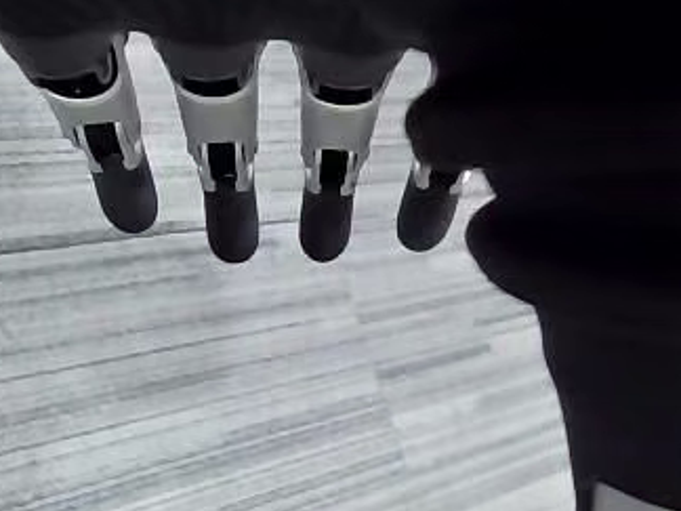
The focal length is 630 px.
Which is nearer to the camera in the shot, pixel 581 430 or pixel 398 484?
pixel 581 430

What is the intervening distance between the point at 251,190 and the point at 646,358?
0.122 meters

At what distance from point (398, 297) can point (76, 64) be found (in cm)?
62.4

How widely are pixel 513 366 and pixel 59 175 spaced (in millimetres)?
532

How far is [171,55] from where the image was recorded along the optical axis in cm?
10.0

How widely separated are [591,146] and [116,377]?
1.859 ft

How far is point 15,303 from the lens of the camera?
556mm

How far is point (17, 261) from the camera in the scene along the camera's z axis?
57.0cm

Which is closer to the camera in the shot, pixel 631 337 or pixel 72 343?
pixel 631 337

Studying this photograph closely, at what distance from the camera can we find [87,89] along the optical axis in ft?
0.402

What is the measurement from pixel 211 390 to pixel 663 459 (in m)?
0.550

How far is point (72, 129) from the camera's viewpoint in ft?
0.462

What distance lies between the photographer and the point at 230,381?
60.3 cm

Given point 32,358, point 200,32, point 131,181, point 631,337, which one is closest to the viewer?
point 631,337

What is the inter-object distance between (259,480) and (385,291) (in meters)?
0.252

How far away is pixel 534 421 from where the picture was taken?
28.79 inches

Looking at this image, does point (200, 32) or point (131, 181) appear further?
point (131, 181)

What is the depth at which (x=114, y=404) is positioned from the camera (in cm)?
55.5

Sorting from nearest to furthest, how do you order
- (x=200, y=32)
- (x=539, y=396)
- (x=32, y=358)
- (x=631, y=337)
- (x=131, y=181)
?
(x=631, y=337)
(x=200, y=32)
(x=131, y=181)
(x=32, y=358)
(x=539, y=396)

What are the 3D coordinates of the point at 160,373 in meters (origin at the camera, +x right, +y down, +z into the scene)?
(-0.168, 0.110, 0.581)

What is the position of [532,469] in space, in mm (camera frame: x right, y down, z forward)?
(222, 249, 704)

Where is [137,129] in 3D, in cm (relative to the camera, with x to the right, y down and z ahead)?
(-4.7, -2.8, 15.3)

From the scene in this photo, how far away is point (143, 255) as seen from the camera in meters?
0.616
